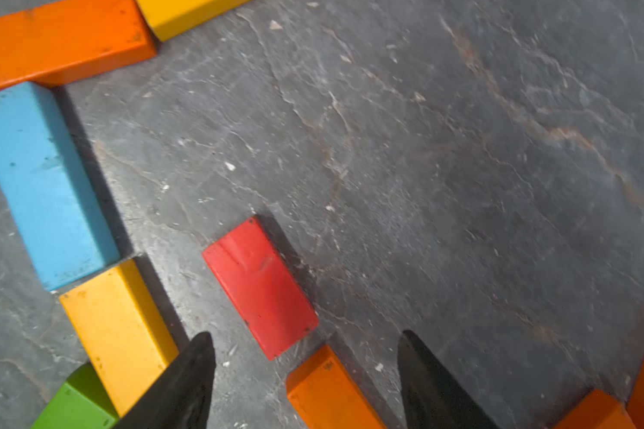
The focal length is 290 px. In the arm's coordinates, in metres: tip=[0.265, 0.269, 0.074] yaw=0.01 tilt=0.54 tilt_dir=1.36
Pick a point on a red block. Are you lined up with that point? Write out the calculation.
Red block: pixel (260, 286)
Where the gripper would land: (294, 306)
Offset right in the image: about -0.018 m
Offset up in the image: about 0.009 m
Image right, in the arm's axes = (cos(yaw), sin(yaw)) = (cos(0.01), sin(0.01)) = (1.000, 0.010)
Image up, in the arm's axes = (-sin(yaw), cos(yaw)) = (-0.010, 1.000)
Move = offset right * image right + offset up * image up = -0.018 * (1.000, 0.010) + 0.009 * (-0.010, 1.000) = (-0.018, 0.009) m
New position = tip + move = (0.265, 0.269) + (-0.018, 0.009) = (0.247, 0.278) m
Length of the move = sqrt((-0.018)^2 + 0.009^2) = 0.02012 m
Lined up (within 0.02 m)? 0.02012 >= 0.02, so no
